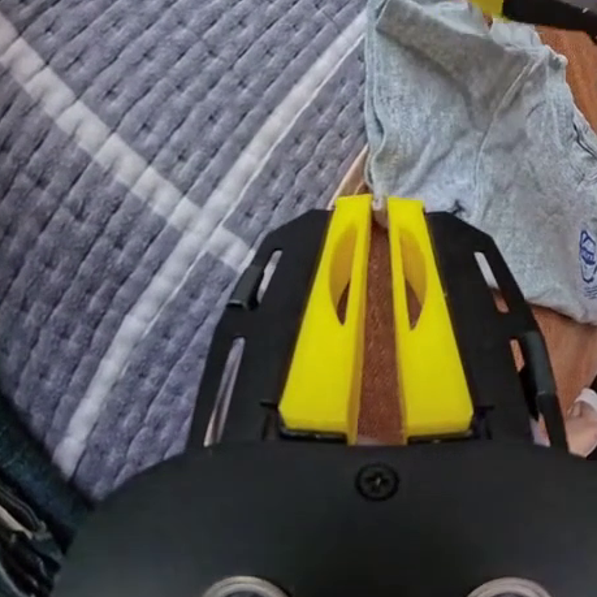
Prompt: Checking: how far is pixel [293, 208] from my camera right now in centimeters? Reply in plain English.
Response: In camera coordinates, pixel [293, 208] has a depth of 30.5 cm.

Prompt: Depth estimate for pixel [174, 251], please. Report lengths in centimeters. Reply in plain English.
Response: Looking through the camera, pixel [174, 251] is about 26.5 cm away.

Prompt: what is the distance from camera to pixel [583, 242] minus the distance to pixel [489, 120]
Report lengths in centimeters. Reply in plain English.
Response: The offset in depth of pixel [583, 242] relative to pixel [489, 120] is 29.2 cm.

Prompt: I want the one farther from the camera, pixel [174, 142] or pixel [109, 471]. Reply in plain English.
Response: Checking pixel [174, 142] against pixel [109, 471], the farther from the camera turns out to be pixel [109, 471].

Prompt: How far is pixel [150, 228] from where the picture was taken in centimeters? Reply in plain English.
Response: The camera sees pixel [150, 228] at a depth of 25.2 cm.

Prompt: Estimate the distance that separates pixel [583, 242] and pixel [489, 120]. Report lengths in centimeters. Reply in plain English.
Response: In the real scene, pixel [583, 242] and pixel [489, 120] are separated by 53.3 cm, point to point.

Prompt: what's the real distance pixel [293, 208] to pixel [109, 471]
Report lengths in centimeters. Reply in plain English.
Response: The actual distance between pixel [293, 208] and pixel [109, 471] is close to 27.7 cm.

